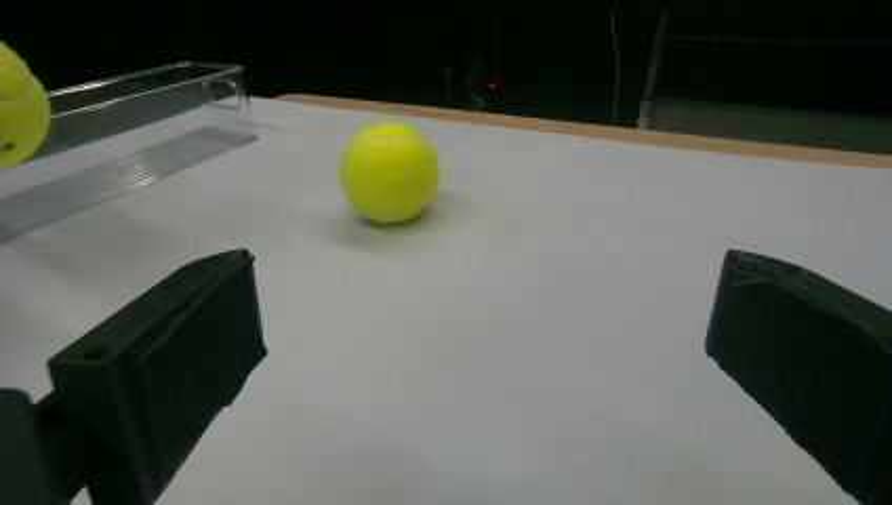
Hey, how wide's the ball seen at (388,158), in cm? A rough figure will do.
=> 6
At what distance from the camera does the ball seen at (388,158) appear, in cm? A rough figure will do.
=> 28
